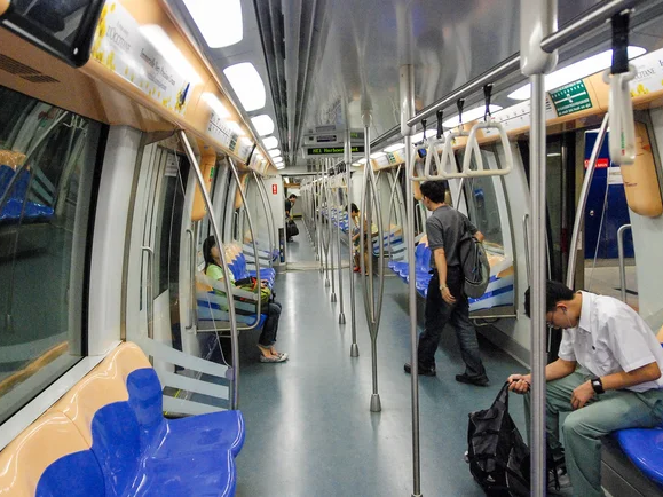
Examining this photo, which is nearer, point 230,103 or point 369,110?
point 230,103

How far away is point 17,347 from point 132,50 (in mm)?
1563

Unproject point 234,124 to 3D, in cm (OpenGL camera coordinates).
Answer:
(-91, 116, -458)

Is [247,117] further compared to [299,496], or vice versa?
[247,117]

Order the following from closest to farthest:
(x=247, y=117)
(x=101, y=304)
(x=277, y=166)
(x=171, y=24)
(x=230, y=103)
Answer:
(x=171, y=24) < (x=101, y=304) < (x=230, y=103) < (x=247, y=117) < (x=277, y=166)

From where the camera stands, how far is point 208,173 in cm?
489

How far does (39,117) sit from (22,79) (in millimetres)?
625

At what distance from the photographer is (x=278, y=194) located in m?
12.0

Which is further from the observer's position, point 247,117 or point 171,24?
point 247,117

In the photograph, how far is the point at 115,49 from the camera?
64.0 inches

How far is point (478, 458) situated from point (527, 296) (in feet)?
3.31

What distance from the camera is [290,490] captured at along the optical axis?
9.60 feet

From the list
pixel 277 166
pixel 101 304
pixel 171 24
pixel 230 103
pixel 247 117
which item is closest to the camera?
pixel 171 24

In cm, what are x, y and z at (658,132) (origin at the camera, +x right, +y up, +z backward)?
(209, 74, -315)

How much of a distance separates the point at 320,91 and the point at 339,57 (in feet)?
3.38

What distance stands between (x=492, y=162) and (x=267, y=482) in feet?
13.4

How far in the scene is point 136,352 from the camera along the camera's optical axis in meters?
2.76

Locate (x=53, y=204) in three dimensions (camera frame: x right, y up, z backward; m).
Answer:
(-1.43, 0.23, -2.50)

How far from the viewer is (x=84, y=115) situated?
233cm

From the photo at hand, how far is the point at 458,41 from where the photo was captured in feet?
8.81

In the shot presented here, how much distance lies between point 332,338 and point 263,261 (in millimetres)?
3544

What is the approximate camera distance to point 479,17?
2.30m

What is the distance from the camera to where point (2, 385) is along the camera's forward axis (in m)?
1.98
